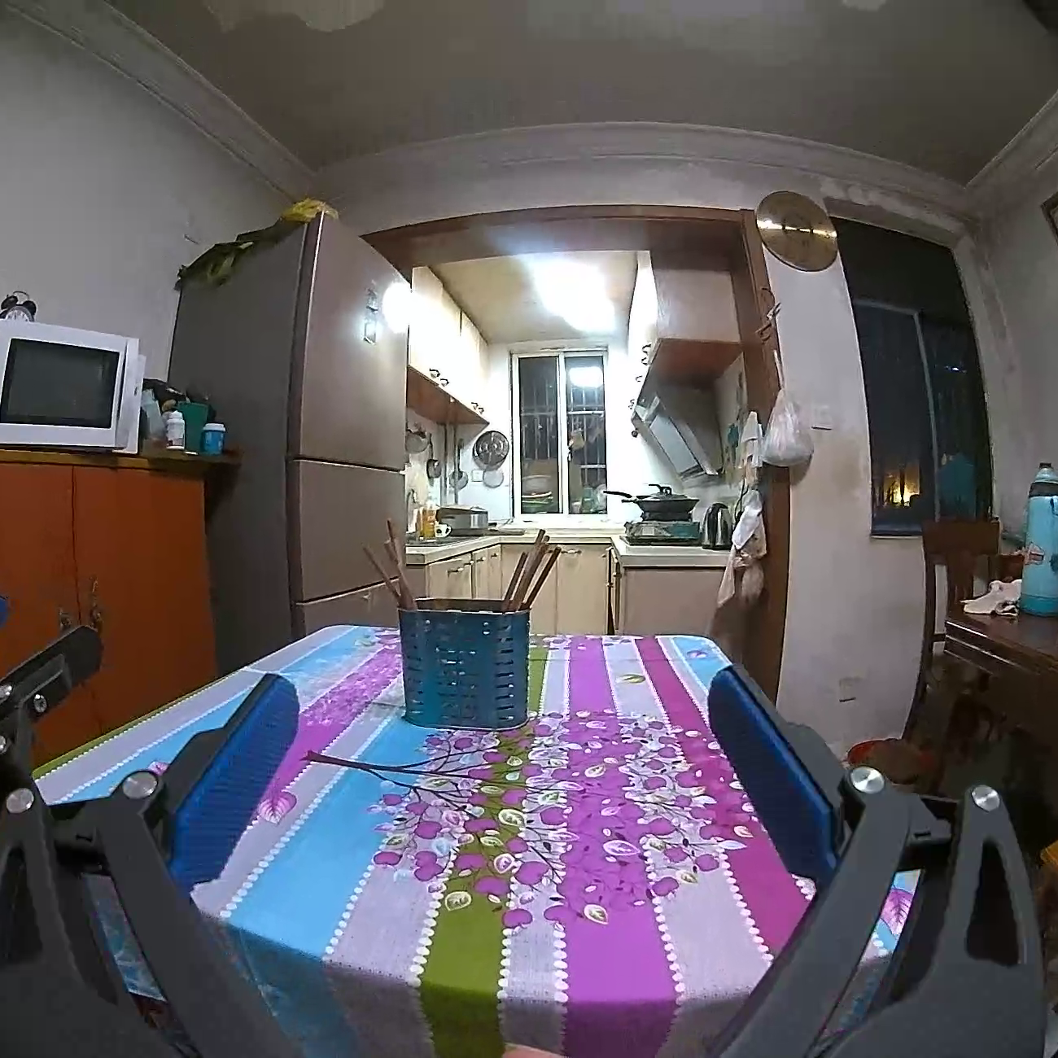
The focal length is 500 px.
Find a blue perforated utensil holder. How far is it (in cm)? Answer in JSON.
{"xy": [462, 652], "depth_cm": 53.5}
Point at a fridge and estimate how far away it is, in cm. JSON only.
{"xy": [290, 347], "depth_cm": 111.6}
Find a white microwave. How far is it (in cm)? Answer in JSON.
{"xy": [92, 409], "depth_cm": 71.1}
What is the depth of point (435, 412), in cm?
339.6
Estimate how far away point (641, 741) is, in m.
0.50
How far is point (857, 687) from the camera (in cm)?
147.8
